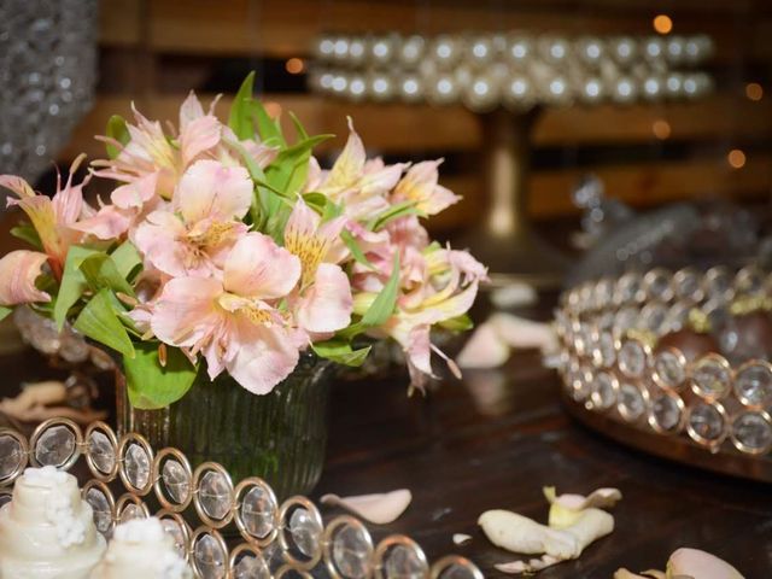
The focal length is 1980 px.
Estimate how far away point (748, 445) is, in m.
0.980
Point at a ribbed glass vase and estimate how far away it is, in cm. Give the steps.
Location: (245, 425)
Edge pixels: (120, 420), (325, 430)
Size in pixels = √((325 − 120)² + (430 − 420)²) = 205 px
Physical size ≈ 9.3 cm
Distance from the camera = focal length × physical size ÷ size in pixels = 1980 × 9.3 ÷ 205 = 89.8 cm
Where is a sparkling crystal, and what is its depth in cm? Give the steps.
Location: (258, 512)
Edge pixels: (256, 486), (259, 537)
Size in pixels = √((259 − 256)² + (537 − 486)²) = 51 px
Physical size ≈ 2.0 cm
Distance from the camera = focal length × physical size ÷ size in pixels = 1980 × 2.0 ÷ 51 = 77.6 cm
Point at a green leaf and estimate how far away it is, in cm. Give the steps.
Location: (71, 282)
Edge pixels: (59, 331), (81, 246)
Size in pixels = √((81 − 59)² + (331 − 246)²) = 88 px
Physical size ≈ 3.7 cm
Distance from the camera = focal length × physical size ÷ size in pixels = 1980 × 3.7 ÷ 88 = 83.2 cm
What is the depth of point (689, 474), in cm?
102.4
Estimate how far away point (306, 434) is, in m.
0.919
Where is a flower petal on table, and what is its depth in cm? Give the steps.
Location: (374, 504)
Edge pixels: (320, 499), (408, 506)
Size in pixels = √((408 − 320)² + (506 − 499)²) = 88 px
Physical size ≈ 4.2 cm
Distance from the camera = focal length × physical size ÷ size in pixels = 1980 × 4.2 ÷ 88 = 94.5 cm
